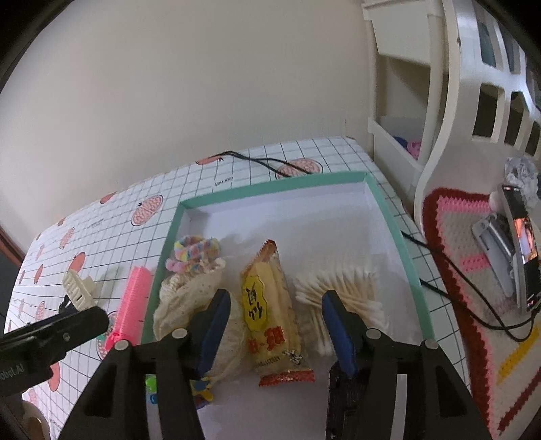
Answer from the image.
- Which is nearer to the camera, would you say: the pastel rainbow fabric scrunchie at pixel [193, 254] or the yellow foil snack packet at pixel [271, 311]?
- In the depth comparison of the pastel rainbow fabric scrunchie at pixel [193, 254] and the yellow foil snack packet at pixel [271, 311], the closer one is the yellow foil snack packet.
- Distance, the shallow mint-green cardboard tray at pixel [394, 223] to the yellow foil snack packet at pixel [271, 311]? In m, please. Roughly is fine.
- Measured in 3D, the distance from the shallow mint-green cardboard tray at pixel [394, 223] to the yellow foil snack packet at pixel [271, 311] is 0.13m.
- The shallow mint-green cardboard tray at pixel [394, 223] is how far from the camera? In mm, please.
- In this image, the depth of the shallow mint-green cardboard tray at pixel [394, 223] is roughly 164mm.
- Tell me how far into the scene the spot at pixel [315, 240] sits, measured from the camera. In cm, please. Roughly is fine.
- From the lens, the spot at pixel [315, 240] is about 20cm away.
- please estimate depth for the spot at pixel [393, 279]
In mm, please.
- The depth of the spot at pixel [393, 279] is 158mm.
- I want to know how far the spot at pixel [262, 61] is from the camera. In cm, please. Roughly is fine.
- The distance between the lens and the spot at pixel [262, 61] is 28cm.
